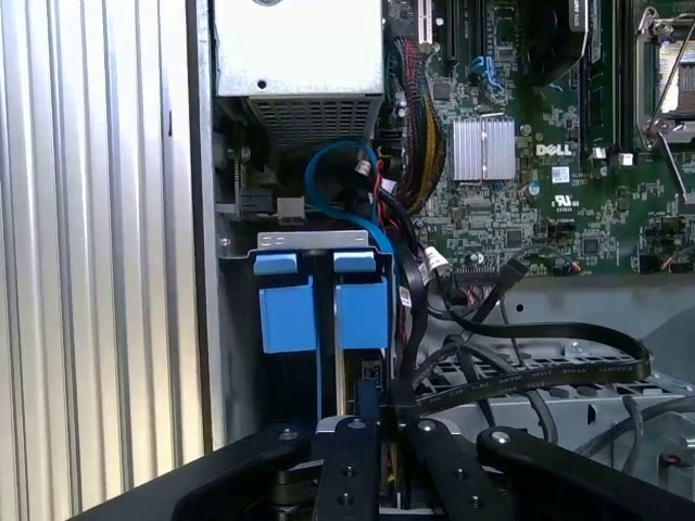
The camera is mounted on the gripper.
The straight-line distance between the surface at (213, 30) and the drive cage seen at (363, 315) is 121 millimetres.
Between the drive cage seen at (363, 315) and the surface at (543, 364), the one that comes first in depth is the drive cage seen at (363, 315).
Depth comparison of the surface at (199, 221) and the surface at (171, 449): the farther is the surface at (171, 449).
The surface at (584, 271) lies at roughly 315 millimetres from the camera.
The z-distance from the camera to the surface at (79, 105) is 317 millimetres.
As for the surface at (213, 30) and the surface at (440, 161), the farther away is the surface at (440, 161).
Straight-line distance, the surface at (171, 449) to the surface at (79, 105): 269 millimetres.
